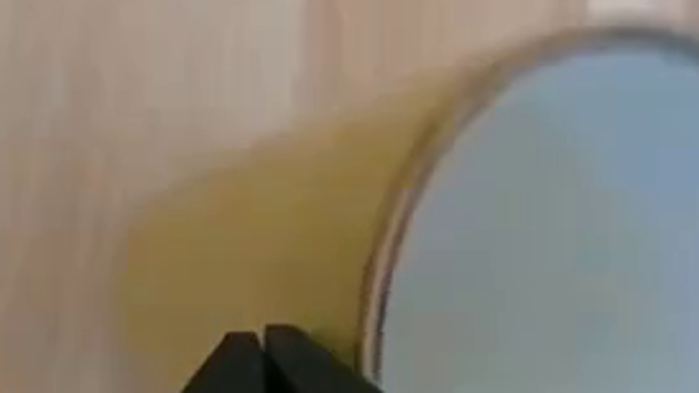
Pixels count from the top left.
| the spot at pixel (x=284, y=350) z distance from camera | 99 mm |
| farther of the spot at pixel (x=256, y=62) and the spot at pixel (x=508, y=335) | the spot at pixel (x=256, y=62) |
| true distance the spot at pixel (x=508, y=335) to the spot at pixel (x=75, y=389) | 113 mm |
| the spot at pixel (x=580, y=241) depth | 134 mm |
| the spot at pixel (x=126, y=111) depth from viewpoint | 206 mm |
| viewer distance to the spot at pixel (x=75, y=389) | 193 mm |
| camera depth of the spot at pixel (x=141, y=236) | 204 mm |
